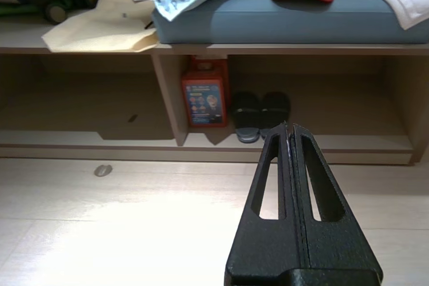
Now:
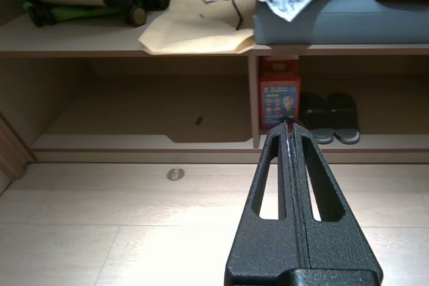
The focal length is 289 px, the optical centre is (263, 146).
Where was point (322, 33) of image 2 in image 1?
[220, 33]
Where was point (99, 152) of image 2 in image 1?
[29, 148]
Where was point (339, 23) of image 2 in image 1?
[236, 23]
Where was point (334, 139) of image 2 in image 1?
[258, 138]
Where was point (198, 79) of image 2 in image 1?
[144, 77]
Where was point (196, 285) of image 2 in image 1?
[93, 279]
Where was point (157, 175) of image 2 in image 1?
[84, 171]
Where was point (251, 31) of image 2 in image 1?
[153, 30]
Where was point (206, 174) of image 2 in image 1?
[132, 171]
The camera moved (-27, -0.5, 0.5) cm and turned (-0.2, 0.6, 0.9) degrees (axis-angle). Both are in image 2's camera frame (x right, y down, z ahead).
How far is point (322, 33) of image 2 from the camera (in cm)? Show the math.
Match in image 1: (220, 33)
Lens distortion: small
With the camera's turn undone = (220, 33) rotated by (0.2, -0.6, -0.9) degrees = (215, 32)
Parallax in x = 215 - 322 = -107 px
Pixels from centre = 215 - 263 = -48 px
Depth = (focal length × move right - pixels from centre × move ahead) / parallax = (289 × (-27) - (-48) × 0.5) / (-107) = (-7803 - (-24)) / (-107) = -7779 / (-107) = 72.7 cm
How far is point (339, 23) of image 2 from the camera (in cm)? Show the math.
Match in image 1: (236, 23)
Lens distortion: small
With the camera's turn undone = (236, 23) rotated by (0.2, -0.6, -0.9) degrees = (231, 22)
Parallax in x = 231 - 339 = -108 px
Pixels from centre = 231 - 263 = -32 px
Depth = (focal length × move right - pixels from centre × move ahead) / parallax = (289 × (-27) - (-32) × 0.5) / (-108) = (-7803 - (-16)) / (-108) = -7787 / (-108) = 72.1 cm
